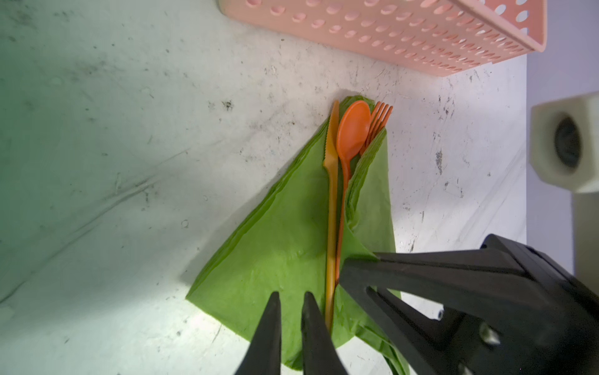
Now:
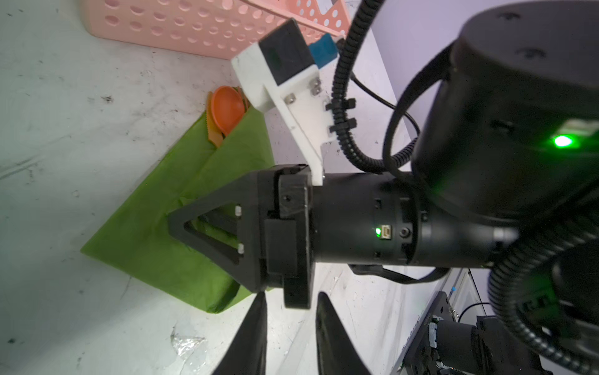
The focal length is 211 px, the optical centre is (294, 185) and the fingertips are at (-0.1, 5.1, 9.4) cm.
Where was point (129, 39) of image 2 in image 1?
[261, 23]
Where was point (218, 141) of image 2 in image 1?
[332, 168]
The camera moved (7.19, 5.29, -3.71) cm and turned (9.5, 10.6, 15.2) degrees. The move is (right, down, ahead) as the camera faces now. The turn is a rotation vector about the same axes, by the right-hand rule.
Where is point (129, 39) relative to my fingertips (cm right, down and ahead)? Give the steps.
Match in image 1: (261, 23)
Lens distortion: small
Without the rotation = (261, 23) rotated by (-9.5, -10.6, -15.2) degrees = (189, 83)
Disparity in x = 189 - 129 = 60 px
Pixels from centre = 189 - 294 = -105 px
Depth = (focal length * move right - pixels from centre * move ahead) / disparity = (211 * 7.19 - (-105) * (-3.71)) / 60 = (1517.09 - 389.55) / 60 = 1127.54 / 60 = 18.8 cm
Right of the camera: about -14.7 cm
Down from the camera: about -12.1 cm
Offset = (right, down, depth) - fingertips = (-14.7, -12.1, 18.8) - (-0.1, 5.1, 9.4) = (-14.6, -17.2, 9.4) cm
Between the fingers? no
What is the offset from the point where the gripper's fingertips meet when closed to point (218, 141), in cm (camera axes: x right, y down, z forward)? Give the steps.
Match in image 1: (332, 168)
Lens distortion: small
Without the rotation = (332, 168) rotated by (-9.5, -10.6, -15.2) degrees = (292, 199)
Disparity in x = 292 - 218 = 74 px
Pixels from centre = 292 - 294 = -2 px
Depth = (focal length * move right - pixels from centre * move ahead) / disparity = (211 * 7.19 - (-2) * (-3.71)) / 74 = (1517.09 - 7.42) / 74 = 1509.67 / 74 = 20.4 cm
Right of the camera: about -7.3 cm
Down from the camera: about -3.9 cm
Offset = (right, down, depth) - fingertips = (-7.3, -3.9, 20.4) - (-0.1, 5.1, 9.4) = (-7.2, -9.0, 11.0) cm
Between the fingers? no
